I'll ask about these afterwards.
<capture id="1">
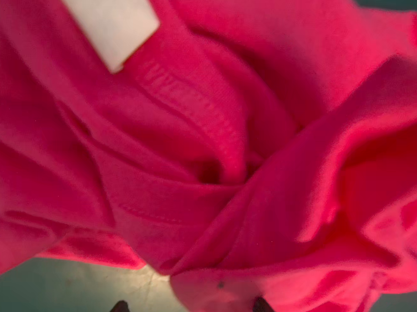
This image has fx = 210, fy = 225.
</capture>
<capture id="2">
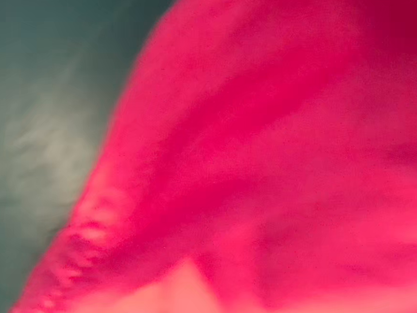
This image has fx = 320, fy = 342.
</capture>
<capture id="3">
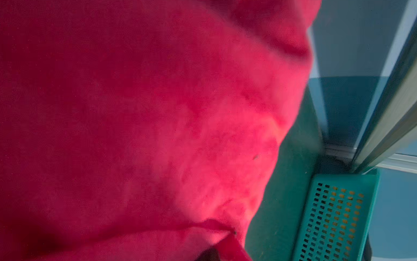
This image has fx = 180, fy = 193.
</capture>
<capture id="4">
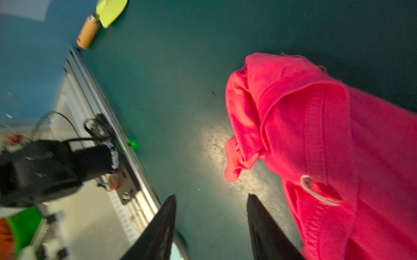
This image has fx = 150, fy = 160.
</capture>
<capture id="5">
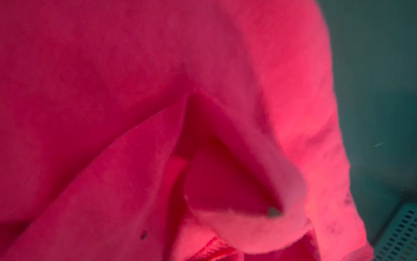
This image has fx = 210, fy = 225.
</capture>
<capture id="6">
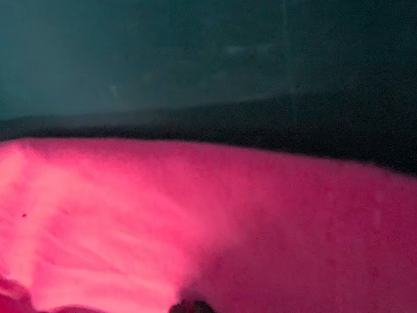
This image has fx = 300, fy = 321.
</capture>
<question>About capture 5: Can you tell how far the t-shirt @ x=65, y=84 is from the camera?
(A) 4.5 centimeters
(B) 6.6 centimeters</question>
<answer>A</answer>
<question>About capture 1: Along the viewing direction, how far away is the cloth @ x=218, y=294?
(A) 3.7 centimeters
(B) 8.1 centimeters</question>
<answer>B</answer>
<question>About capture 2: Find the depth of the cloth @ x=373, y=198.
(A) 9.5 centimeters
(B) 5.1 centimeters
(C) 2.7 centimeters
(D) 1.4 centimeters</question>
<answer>A</answer>
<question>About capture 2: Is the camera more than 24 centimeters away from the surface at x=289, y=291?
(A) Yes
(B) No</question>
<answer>B</answer>
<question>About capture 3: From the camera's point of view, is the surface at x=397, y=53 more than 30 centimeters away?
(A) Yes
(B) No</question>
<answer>B</answer>
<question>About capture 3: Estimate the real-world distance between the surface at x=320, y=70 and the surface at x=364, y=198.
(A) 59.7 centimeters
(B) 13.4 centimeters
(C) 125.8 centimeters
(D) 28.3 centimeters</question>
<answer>D</answer>
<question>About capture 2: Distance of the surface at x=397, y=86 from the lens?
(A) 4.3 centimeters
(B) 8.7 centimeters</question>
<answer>B</answer>
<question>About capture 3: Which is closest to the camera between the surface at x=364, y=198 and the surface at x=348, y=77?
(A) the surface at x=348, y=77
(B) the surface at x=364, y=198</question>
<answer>A</answer>
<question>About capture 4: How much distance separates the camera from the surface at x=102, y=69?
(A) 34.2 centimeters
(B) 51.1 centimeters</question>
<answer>A</answer>
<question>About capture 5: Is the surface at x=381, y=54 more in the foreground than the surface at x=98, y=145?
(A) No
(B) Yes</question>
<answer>A</answer>
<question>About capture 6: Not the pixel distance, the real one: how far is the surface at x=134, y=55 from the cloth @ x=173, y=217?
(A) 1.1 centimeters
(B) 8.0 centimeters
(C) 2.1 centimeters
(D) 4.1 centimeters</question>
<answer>D</answer>
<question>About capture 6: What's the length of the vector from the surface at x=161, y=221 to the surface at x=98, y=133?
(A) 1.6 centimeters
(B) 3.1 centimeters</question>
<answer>B</answer>
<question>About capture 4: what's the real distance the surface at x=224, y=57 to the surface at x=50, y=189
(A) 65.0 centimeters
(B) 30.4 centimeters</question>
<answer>B</answer>
